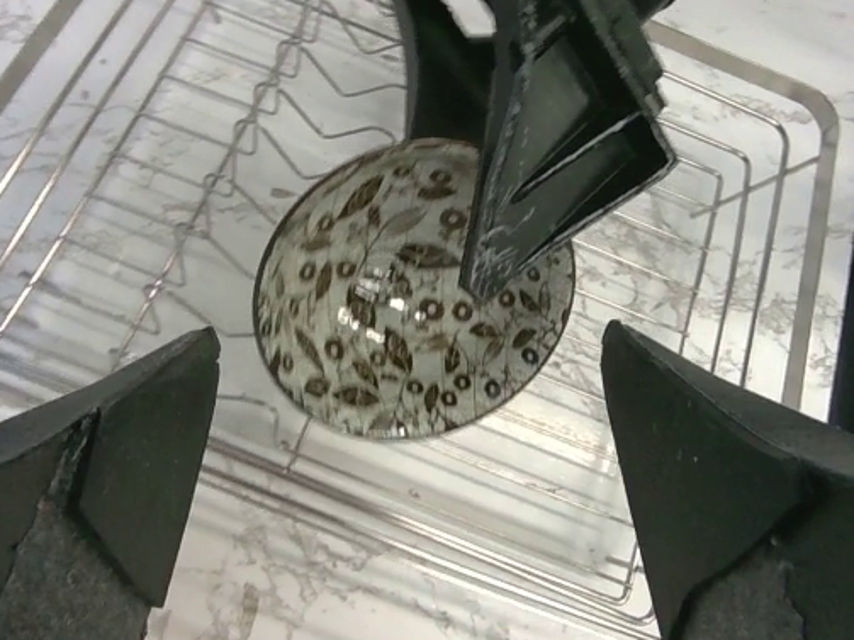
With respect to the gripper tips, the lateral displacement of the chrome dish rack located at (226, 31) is 12.8 cm to the left.
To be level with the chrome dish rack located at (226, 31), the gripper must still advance 33.3 cm.
